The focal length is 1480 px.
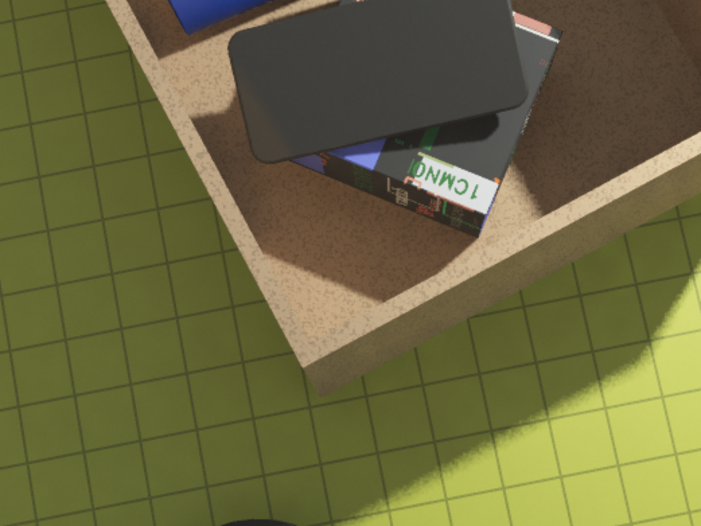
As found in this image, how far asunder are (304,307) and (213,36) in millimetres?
176

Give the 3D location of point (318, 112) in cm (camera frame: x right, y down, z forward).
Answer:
(-1.8, -8.3, 81.0)

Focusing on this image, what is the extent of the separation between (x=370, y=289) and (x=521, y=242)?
7.20 inches

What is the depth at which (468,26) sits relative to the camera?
2.607 ft

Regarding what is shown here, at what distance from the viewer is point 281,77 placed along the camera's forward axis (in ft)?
2.659

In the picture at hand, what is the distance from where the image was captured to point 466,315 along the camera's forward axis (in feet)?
2.785

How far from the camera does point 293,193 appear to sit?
2.894 ft

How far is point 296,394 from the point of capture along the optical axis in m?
0.864

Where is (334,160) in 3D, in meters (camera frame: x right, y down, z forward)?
(-0.009, -0.058, 0.833)

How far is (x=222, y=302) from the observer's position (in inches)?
34.45

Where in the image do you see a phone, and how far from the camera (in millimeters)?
(378, 67), 803 millimeters

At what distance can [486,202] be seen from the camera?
2.663 feet

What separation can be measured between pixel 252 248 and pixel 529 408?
233 mm

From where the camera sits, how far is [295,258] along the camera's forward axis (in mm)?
875
